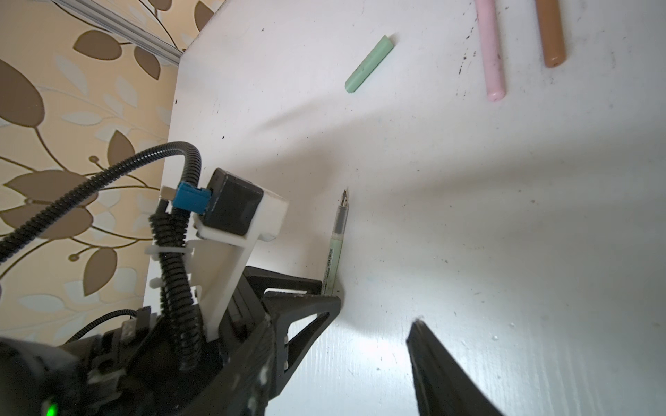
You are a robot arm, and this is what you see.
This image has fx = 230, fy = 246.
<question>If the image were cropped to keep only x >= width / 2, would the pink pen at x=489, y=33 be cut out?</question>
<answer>no</answer>
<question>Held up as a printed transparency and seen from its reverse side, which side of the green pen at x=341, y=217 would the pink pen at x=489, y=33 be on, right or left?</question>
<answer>left</answer>
